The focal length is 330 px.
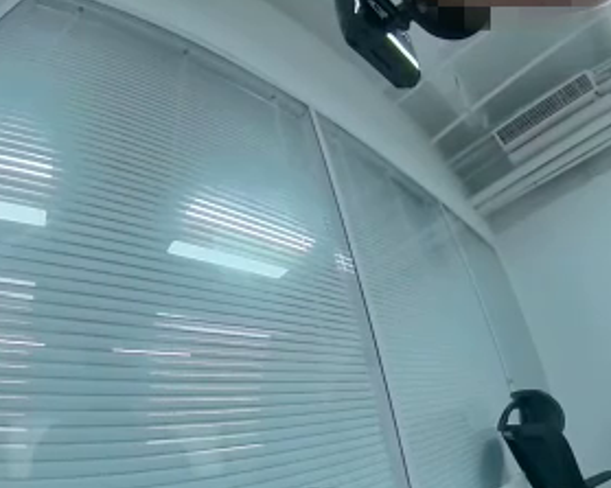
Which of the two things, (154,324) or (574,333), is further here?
(574,333)

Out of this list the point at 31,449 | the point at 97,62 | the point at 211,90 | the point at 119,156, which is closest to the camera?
the point at 31,449

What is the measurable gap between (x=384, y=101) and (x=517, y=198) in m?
1.477

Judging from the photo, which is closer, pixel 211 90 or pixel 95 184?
pixel 95 184

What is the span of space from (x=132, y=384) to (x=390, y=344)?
692 millimetres

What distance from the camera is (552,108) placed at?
2084 millimetres

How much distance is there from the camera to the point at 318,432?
1.963 ft

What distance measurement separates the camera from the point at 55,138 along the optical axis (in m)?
0.573

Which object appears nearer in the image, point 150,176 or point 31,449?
point 31,449

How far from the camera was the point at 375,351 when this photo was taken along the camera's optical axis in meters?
0.838

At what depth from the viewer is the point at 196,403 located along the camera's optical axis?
484mm

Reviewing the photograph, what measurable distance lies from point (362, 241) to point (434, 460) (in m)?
0.717

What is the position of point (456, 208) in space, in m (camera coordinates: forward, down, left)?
(2.204, -0.271, -1.035)

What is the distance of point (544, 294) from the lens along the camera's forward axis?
224.0 cm

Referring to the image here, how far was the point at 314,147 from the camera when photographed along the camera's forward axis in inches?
49.26

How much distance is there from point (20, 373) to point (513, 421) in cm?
134.0

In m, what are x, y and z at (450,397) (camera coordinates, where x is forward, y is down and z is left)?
(0.964, 0.497, -0.490)

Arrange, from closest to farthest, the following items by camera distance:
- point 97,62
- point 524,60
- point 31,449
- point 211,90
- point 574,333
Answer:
point 31,449, point 97,62, point 211,90, point 574,333, point 524,60

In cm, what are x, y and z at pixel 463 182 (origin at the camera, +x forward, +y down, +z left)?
(290.5, -60.2, -142.1)

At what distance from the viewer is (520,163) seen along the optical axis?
7.872 ft

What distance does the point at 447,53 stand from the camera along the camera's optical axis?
88.00 inches

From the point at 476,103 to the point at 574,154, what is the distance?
0.864m

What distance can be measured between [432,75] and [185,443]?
271.7cm
